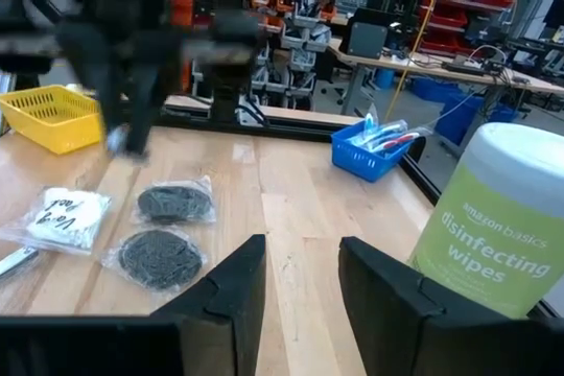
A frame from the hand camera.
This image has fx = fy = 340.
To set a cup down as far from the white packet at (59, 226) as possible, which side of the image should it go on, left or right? right
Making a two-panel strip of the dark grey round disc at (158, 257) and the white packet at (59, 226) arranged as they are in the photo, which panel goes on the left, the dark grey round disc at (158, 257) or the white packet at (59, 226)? the white packet
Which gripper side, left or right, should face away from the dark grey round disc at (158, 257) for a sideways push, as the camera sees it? right
